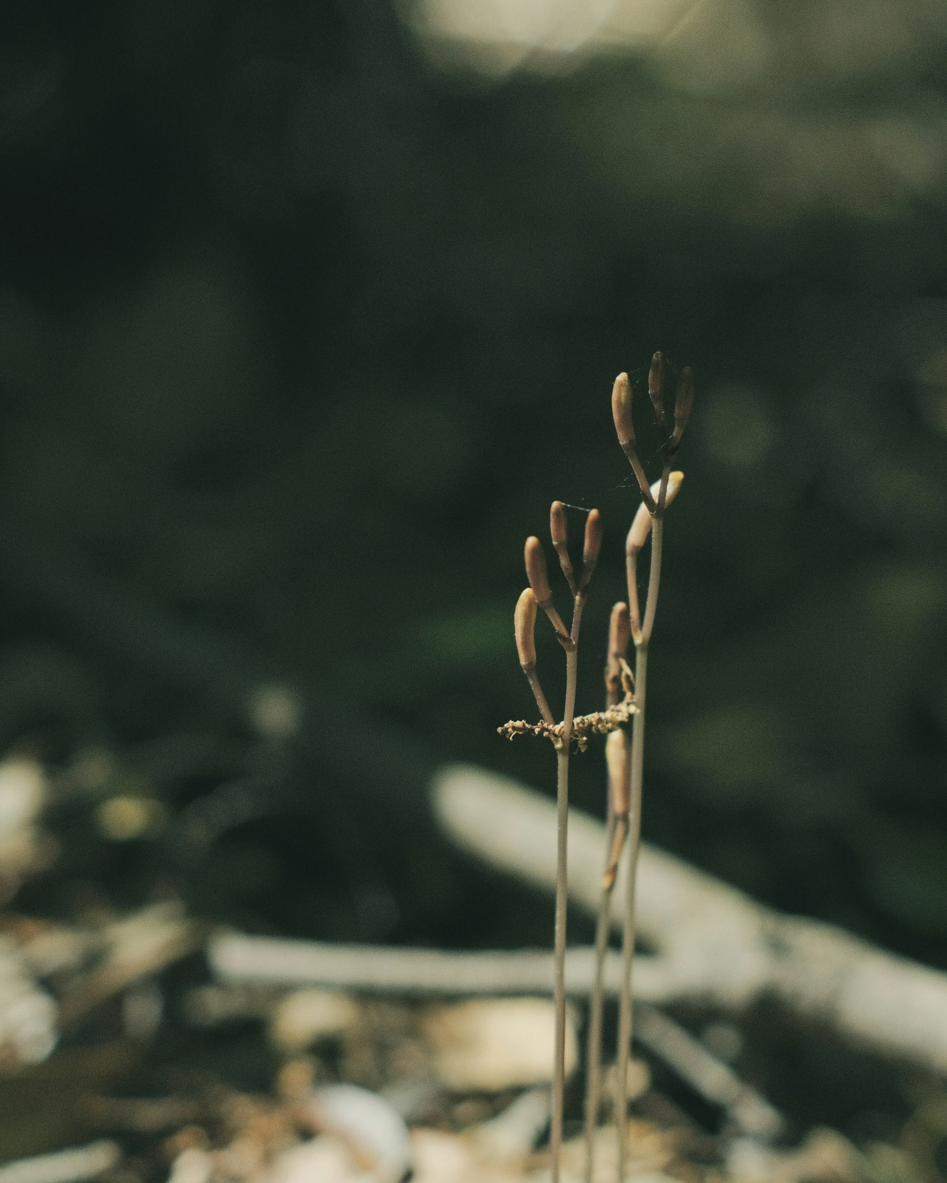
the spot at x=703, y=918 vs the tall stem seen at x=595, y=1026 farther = the spot at x=703, y=918
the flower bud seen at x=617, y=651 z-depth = 26.0 centimetres
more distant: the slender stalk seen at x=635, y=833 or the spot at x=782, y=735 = the spot at x=782, y=735
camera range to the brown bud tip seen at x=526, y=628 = 24.1 centimetres
